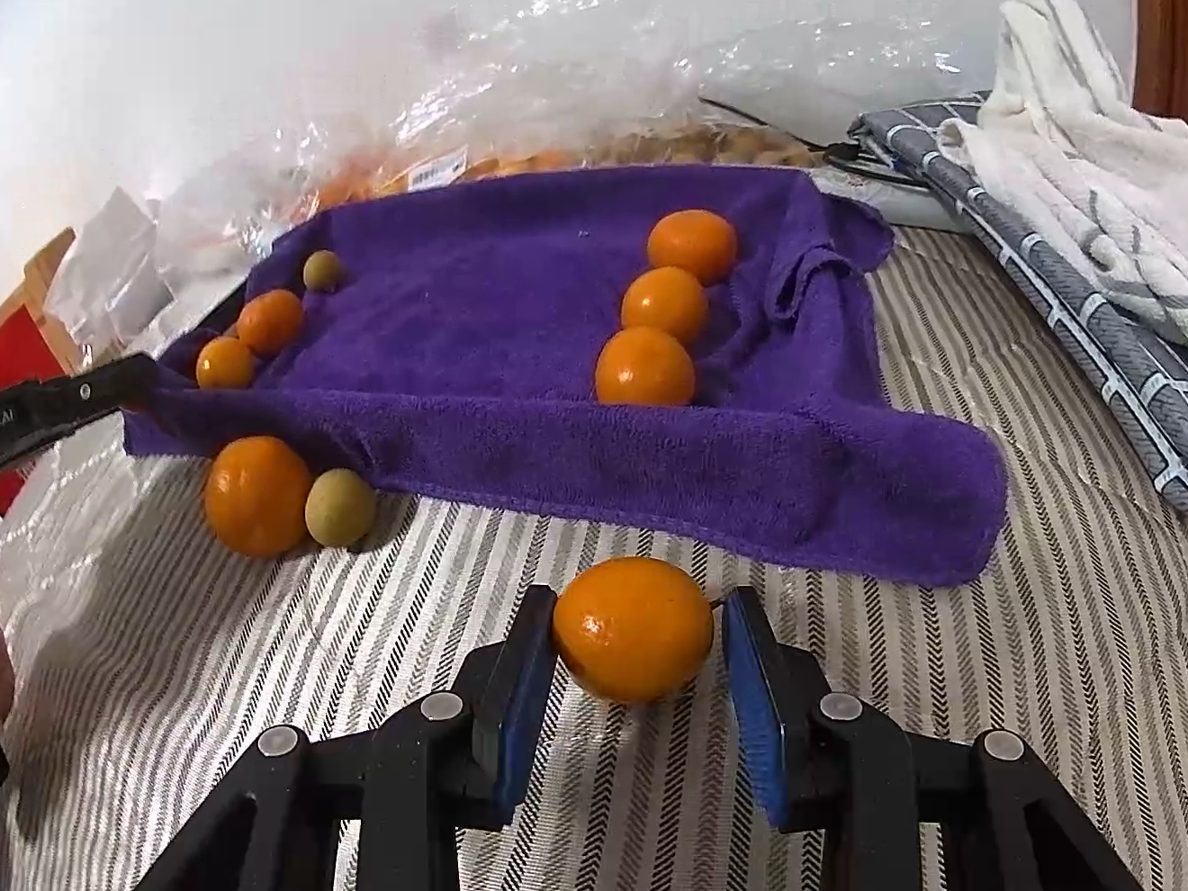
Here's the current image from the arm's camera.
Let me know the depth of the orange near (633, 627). 3.9 in
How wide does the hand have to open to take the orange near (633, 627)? 1.2 in
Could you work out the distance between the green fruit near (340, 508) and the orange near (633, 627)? 4.3 in
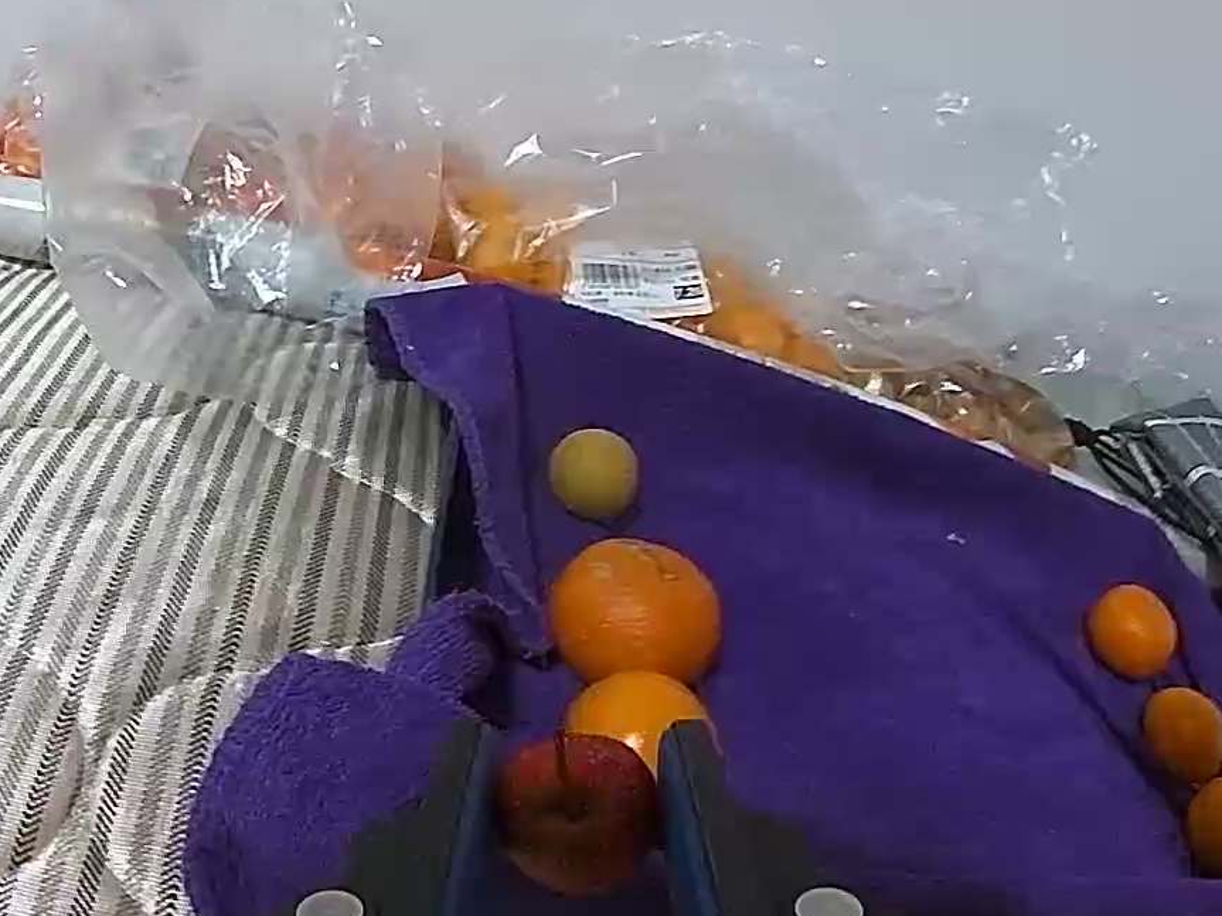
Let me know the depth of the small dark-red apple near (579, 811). 4.1 in
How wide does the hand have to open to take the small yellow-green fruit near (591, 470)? 1.0 in
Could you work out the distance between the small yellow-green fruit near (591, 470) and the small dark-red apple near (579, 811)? 5.9 in
